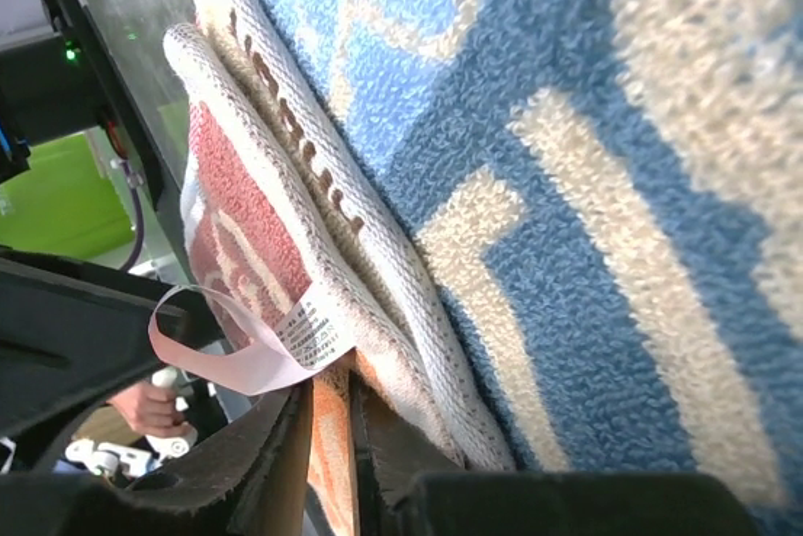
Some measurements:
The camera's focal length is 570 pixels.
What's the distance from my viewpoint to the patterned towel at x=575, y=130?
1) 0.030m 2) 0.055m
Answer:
2) 0.055m
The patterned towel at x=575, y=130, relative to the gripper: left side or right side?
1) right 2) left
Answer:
1) right
